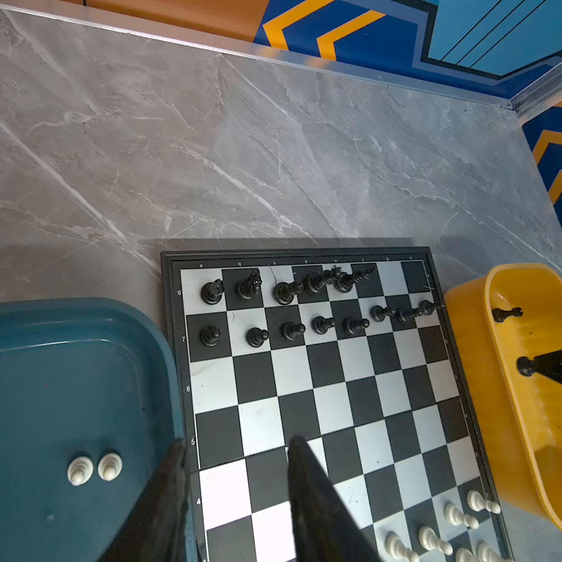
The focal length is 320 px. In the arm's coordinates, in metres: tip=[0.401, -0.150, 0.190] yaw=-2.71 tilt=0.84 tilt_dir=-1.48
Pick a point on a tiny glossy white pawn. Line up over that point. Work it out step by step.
Tiny glossy white pawn: pixel (111, 461)
Spot straight below the gripper: (173, 422)
Offset right in the image ≈ -0.032 m
Offset up in the image ≈ -0.027 m
Image right, in the arm's axes = (cos(yaw), sin(yaw)) = (cos(-2.71), sin(-2.71)) = (-0.908, -0.418)
Image up, in the arm's axes = (-sin(yaw), cos(yaw)) = (0.418, -0.908)
Move = offset right · image right + offset up · image up = -0.032 · (-0.908, -0.418) + (-0.027) · (0.418, -0.908) = (0.018, 0.038) m
Target = tip + move = (0.401, -0.150) + (0.018, 0.038) = (0.419, -0.112) m
Distance to move = √(0.018² + 0.038²) = 0.042 m
Already lined up (within 0.02 m)? 0.042 ≥ 0.02, so no
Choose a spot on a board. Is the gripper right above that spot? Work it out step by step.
Board: pixel (370, 393)
Spot straight below the gripper: (173, 422)
Offset right in the image ≈ 0.192 m
Offset up in the image ≈ 0.012 m
Image right, in the arm's axes = (cos(yaw), sin(yaw)) = (cos(-2.71), sin(-2.71)) = (-0.908, -0.418)
Image up, in the arm's axes = (-sin(yaw), cos(yaw)) = (0.418, -0.908)
Move = offset right · image right + offset up · image up = 0.192 · (-0.908, -0.418) + 0.012 · (0.418, -0.908) = (-0.169, -0.091) m
Target = tip + move = (0.401, -0.150) + (-0.169, -0.091) = (0.232, -0.241) m
Distance to move = √((-0.169)² + (-0.091)²) = 0.192 m
Lined up (within 0.02 m)? 0.192 ≥ 0.02, so no
